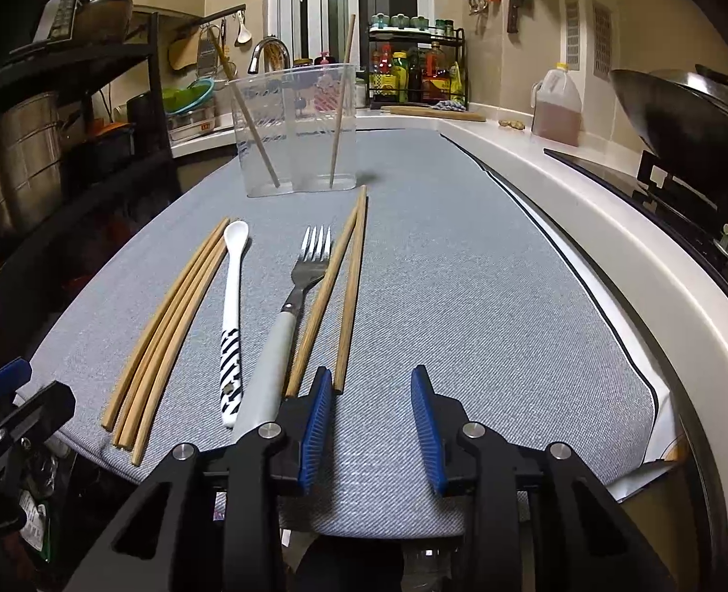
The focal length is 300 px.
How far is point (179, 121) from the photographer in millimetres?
932

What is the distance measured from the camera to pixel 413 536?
7.7 cm

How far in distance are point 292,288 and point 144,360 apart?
0.105 metres

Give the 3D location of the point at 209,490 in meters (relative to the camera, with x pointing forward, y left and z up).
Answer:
(0.061, 0.044, -0.054)

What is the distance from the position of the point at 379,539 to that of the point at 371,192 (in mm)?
317

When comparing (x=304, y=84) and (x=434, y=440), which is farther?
(x=304, y=84)

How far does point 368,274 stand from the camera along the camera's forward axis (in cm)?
19.5

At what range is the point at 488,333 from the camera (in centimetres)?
15.0

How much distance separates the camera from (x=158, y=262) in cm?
22.6

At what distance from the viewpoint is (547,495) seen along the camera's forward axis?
2.01 inches

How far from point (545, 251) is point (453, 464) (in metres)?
0.216

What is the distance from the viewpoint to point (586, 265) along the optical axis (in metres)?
0.191

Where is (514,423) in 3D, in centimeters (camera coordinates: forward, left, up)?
(10.7, -6.5, -5.5)

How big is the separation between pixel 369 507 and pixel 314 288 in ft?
0.432

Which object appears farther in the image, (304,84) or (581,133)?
(581,133)

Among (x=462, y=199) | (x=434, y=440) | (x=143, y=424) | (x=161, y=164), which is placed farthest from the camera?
(x=161, y=164)

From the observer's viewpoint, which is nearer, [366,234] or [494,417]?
[494,417]

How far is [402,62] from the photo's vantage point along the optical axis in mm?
906

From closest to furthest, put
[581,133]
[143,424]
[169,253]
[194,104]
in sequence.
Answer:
[143,424] < [169,253] < [581,133] < [194,104]

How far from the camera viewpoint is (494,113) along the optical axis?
29.51 inches

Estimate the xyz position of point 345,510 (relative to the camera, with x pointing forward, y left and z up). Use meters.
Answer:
(0.085, 0.007, -0.077)

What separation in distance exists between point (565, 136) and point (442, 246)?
73.9 centimetres

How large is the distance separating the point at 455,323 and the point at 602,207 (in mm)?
165
